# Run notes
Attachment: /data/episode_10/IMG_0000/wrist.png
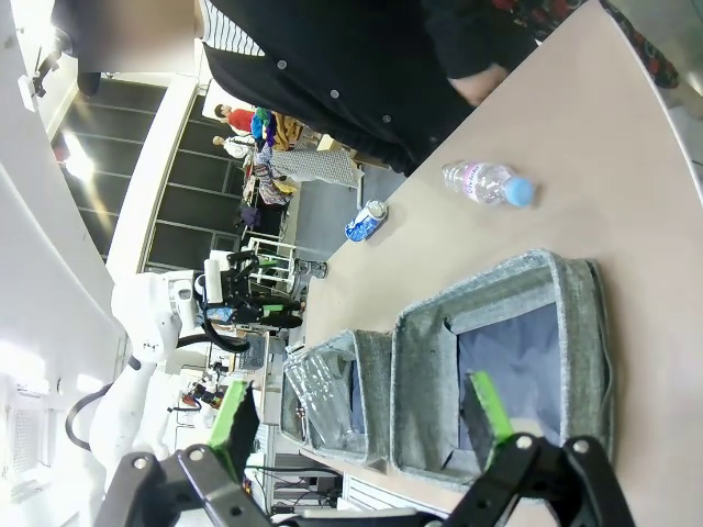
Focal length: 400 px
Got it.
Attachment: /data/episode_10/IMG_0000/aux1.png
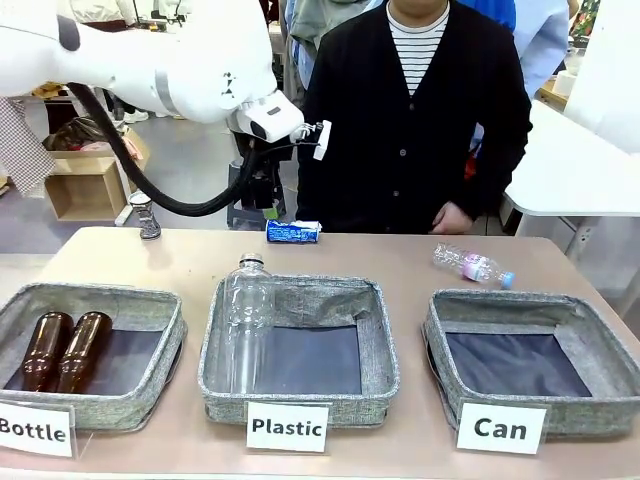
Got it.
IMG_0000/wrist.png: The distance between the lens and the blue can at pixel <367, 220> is 84.5 centimeters.
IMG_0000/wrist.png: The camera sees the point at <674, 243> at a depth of 25.8 centimeters.
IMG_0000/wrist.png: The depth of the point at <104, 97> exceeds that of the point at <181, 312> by 469.0 centimeters.
